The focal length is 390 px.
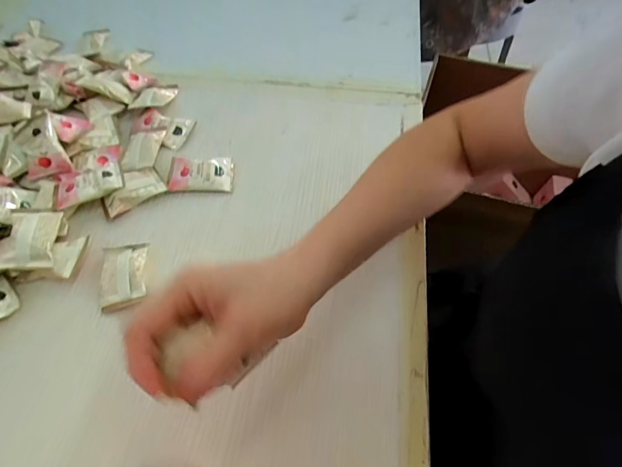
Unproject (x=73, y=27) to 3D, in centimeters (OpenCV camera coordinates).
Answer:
(-75.0, -65.0, 124.2)

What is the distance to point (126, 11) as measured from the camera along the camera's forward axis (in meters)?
1.211

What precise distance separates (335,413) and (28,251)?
29.7 centimetres

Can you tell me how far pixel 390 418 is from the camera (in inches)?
11.76

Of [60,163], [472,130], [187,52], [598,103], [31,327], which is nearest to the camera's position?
[598,103]

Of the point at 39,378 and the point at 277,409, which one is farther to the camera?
the point at 39,378

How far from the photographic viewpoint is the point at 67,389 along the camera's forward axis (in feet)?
1.130

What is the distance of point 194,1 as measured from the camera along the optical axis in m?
1.230

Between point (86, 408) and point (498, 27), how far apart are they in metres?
1.296

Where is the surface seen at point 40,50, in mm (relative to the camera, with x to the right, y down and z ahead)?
(-384, -259, 557)

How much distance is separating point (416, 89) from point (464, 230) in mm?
234

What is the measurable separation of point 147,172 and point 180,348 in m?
0.258

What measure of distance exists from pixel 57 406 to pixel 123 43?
1.331 metres

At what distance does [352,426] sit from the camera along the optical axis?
0.969 feet

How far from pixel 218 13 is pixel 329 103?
106.5 centimetres

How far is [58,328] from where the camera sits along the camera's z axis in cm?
36.3

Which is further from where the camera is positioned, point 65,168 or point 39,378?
point 65,168

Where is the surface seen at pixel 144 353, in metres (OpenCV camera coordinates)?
(-0.088, 0.064, 0.208)

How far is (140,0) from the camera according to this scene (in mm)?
1172

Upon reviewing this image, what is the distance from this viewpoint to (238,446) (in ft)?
0.931

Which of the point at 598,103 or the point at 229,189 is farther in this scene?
the point at 229,189

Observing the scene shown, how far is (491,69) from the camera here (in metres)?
0.784

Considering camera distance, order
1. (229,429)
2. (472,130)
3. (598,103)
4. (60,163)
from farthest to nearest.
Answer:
1. (60,163)
2. (472,130)
3. (229,429)
4. (598,103)
